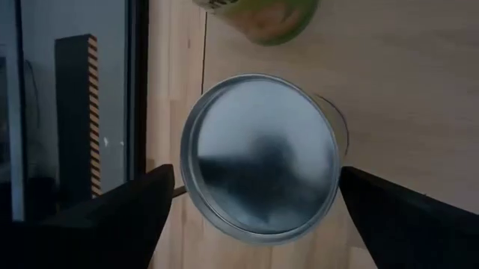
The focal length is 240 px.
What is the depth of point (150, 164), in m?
0.31
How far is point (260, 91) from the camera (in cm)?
10.4
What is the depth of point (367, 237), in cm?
9.0
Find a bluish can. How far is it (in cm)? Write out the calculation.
Pixel: (261, 152)
Opposite edges: (185, 123), (335, 195)
Size in the image = √((335 − 185)² + (195 − 123)²) = 166 px
Actual size ≈ 7.3 cm
Distance = focal length × actual size ÷ size in the image = 240 × 7.3 ÷ 166 = 10.6 cm
